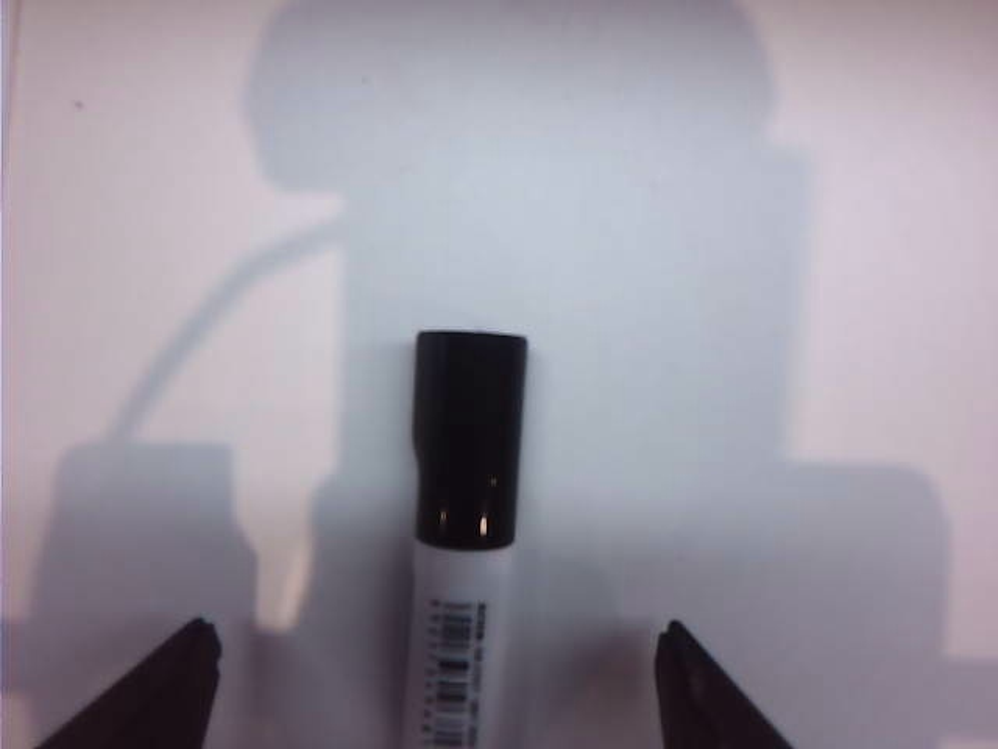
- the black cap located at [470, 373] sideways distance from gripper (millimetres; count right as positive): 3
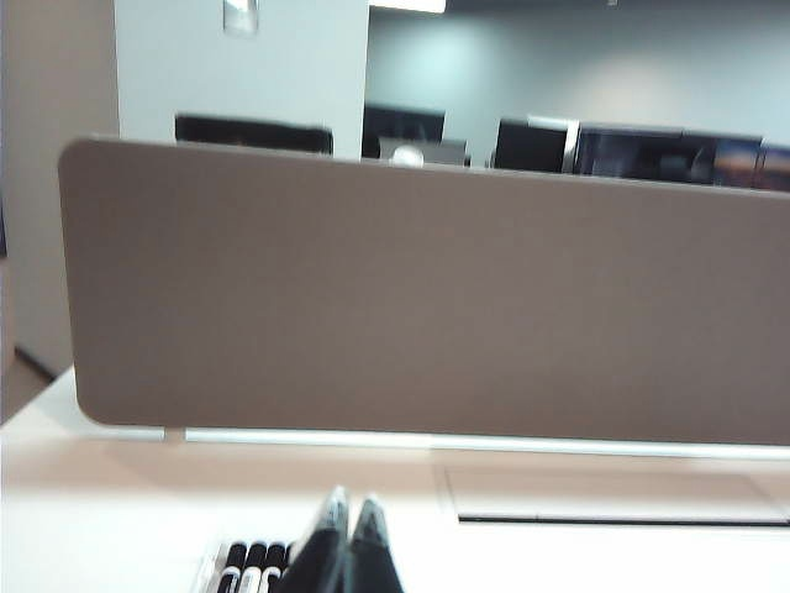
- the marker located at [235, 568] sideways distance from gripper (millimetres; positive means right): -132
